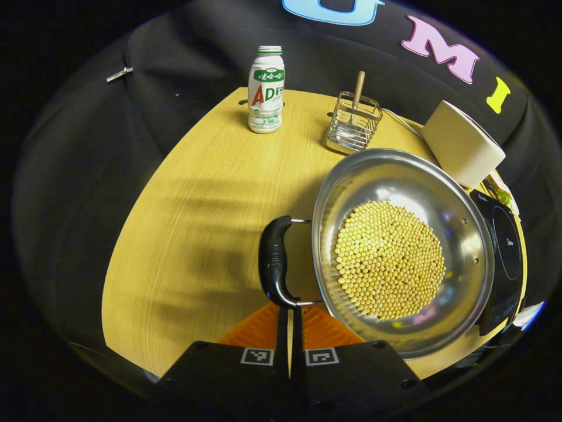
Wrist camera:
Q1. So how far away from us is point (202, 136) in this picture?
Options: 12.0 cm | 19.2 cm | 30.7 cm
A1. 30.7 cm

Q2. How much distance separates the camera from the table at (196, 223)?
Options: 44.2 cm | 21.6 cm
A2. 21.6 cm

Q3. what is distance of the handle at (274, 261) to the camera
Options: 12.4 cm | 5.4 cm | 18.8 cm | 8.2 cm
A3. 12.4 cm

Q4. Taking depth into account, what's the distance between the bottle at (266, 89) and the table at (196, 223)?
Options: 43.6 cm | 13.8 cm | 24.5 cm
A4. 24.5 cm

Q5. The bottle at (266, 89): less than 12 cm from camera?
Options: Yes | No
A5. No

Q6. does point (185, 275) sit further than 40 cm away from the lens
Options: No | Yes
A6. No

